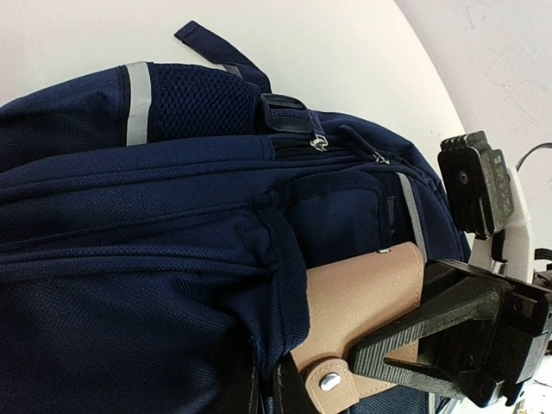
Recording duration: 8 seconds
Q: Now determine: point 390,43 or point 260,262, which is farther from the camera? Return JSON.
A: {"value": "point 390,43"}
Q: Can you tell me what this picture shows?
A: A navy blue bag with reflective strips lies on a white surface, with a tan snap-fastened case at its front and black gripper parts at the right.
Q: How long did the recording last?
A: The recording lasted 8 seconds.
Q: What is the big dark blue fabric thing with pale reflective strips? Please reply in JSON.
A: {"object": "backpack"}
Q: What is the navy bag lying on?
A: A white surface
